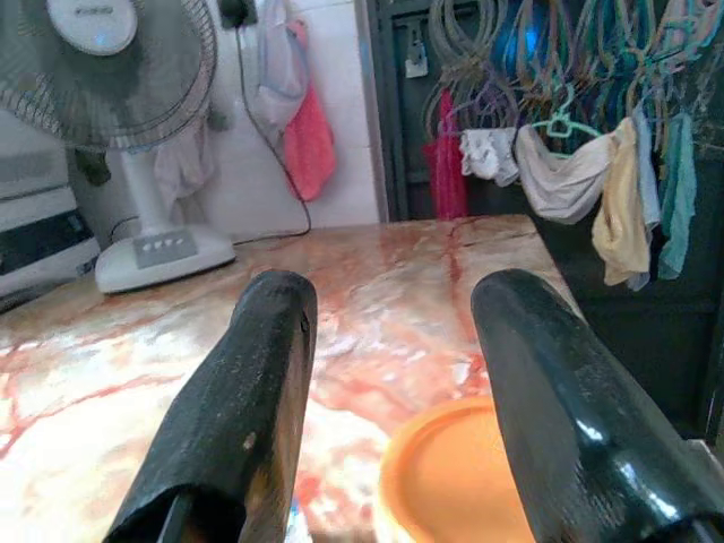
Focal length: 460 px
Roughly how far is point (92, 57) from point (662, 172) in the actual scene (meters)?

1.057 meters

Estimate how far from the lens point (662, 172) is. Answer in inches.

36.4 inches

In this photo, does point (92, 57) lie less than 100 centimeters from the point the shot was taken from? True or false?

true

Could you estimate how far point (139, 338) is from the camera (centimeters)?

58.8 centimeters

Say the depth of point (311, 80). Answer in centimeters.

98.0 centimeters

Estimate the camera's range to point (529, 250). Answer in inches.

28.0 inches

